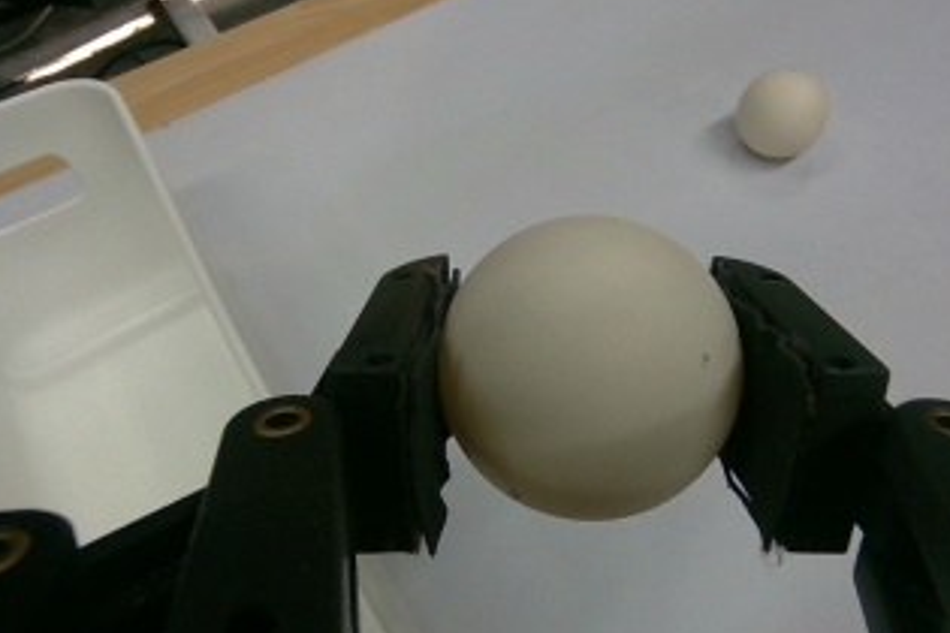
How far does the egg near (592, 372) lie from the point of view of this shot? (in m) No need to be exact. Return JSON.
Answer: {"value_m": 0.08}
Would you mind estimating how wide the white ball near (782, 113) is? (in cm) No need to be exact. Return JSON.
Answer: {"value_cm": 4}
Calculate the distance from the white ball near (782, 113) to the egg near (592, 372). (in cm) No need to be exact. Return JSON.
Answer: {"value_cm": 25}
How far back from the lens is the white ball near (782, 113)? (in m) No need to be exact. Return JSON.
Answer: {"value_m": 0.29}
